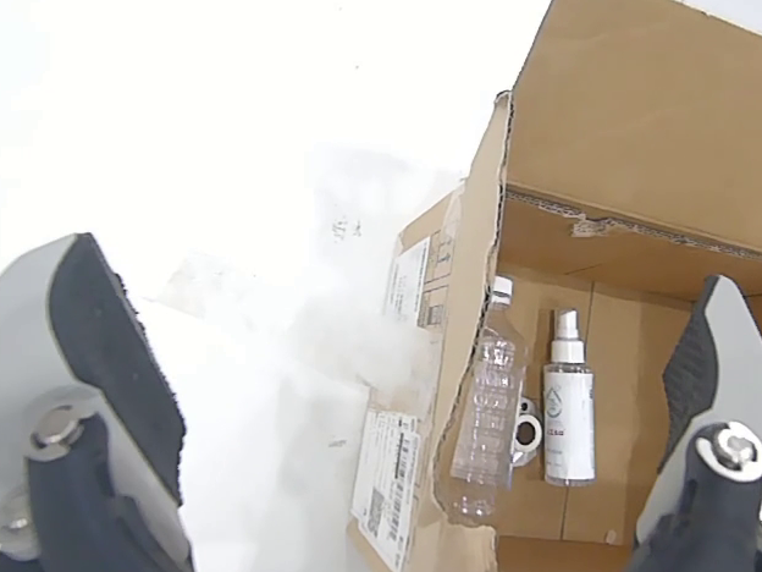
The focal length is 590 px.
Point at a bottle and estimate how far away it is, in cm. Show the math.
Pixel: (569, 379)
Endpoints: (567, 311), (570, 484)
Apparent size = sqrt((570 - 567)**2 + (484 - 311)**2) = 173 px
Actual size ~ 13.5 cm
Depth = focal length * actual size / apparent size = 590 * 13.5 / 173 = 46.0 cm
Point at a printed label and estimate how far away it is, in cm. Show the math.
Pixel: (390, 441)
Endpoints: (377, 552), (393, 412)
Apparent size = sqrt((393 - 377)**2 + (552 - 412)**2) = 141 px
Actual size ~ 8.5 cm
Depth = focal length * actual size / apparent size = 590 * 8.5 / 141 = 35.6 cm
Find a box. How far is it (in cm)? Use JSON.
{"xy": [656, 150], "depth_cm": 33.1}
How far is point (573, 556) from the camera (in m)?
0.440
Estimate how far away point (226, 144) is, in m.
0.454
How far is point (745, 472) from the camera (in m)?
0.078
